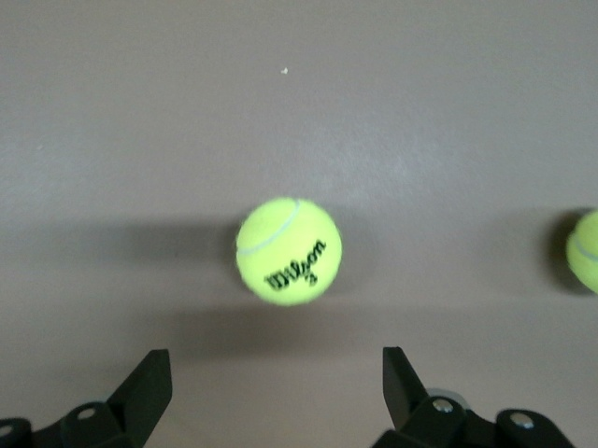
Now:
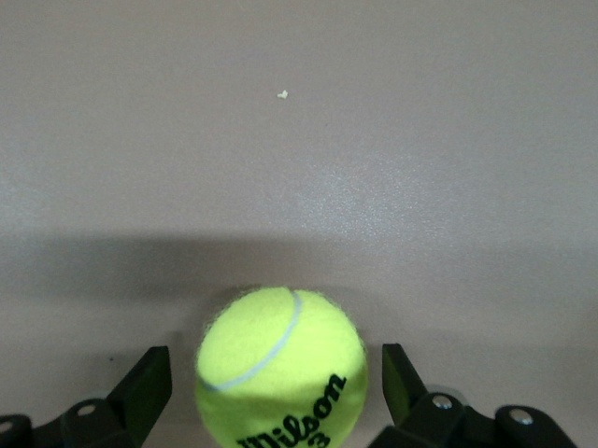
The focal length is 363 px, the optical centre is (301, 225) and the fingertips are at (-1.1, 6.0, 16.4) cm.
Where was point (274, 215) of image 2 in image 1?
[281, 155]
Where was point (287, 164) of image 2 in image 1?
[288, 121]
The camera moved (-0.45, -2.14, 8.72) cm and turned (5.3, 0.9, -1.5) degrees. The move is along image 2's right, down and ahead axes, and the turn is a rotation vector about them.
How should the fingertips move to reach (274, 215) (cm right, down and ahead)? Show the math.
Match in image 1: (281, 155)
Lens distortion: small
Corrected for the turn = (281, 155) rotated by (-5.3, -0.9, 1.5) degrees = (277, 189)
Shift in y = 189 - 215 = -26 px
Pixels from centre = 189 - 225 = -36 px
Depth = (focal length × move down - pixels from centre × move ahead) / shift = (363 × (-2.14) - (-36) × 8.72) / (-26) = (-776.82 - (-313.92)) / (-26) = -462.9 / (-26) = 17.8 cm
Right of the camera = (x - centre x) × depth / focal length = (274 - 301) × 17.8 / 363 = -1.3 cm
Down from the camera = (y - centre y) × depth / focal length = (215 - 225) × 17.8 / 363 = -0.5 cm
Offset = (right, down, depth) - fingertips = (-1.3, -0.5, 17.8) - (-1.1, 6.0, 16.4) = (-0.2, -6.5, 1.4) cm
Between the fingers? no
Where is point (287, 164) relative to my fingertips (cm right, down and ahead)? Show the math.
Match in image 1: (288, 121)
Lens distortion: small
Corrected for the turn = (288, 121) rotated by (-5.3, -0.9, 1.5) degrees = (285, 156)
Shift in y = 156 - 164 = -8 px, too small to triangulate
Depth by eye ≈ 17.8 cm
Right of the camera = (x - centre x) × depth / focal length = (287 - 301) × 17.8 / 363 = -0.7 cm
Down from the camera = (y - centre y) × depth / focal length = (164 - 225) × 17.8 / 363 = -3.0 cm
Offset = (right, down, depth) - fingertips = (-0.7, -3.0, 17.8) - (-1.1, 6.0, 16.4) = (0.4, -9.0, 1.4) cm
Between the fingers? no
